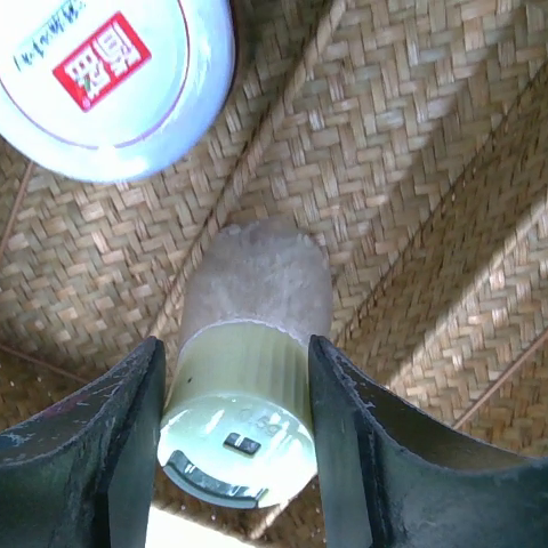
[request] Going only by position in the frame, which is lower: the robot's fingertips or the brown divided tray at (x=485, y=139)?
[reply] The robot's fingertips.
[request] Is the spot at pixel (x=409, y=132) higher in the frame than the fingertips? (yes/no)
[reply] Yes.
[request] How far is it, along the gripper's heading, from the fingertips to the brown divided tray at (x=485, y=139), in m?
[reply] 0.094
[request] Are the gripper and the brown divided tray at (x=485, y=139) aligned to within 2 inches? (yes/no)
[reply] No.
